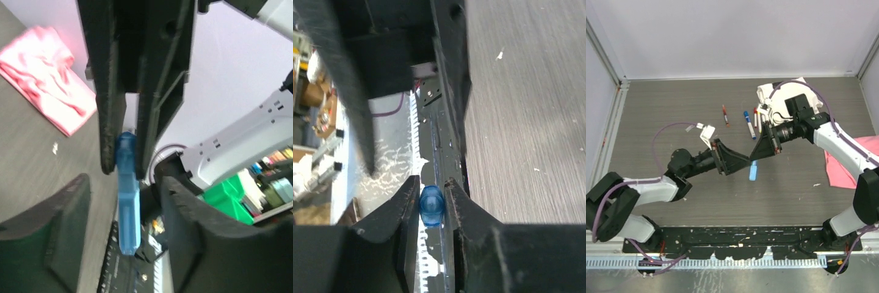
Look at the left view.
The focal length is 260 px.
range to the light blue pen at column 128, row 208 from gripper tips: 2 centimeters
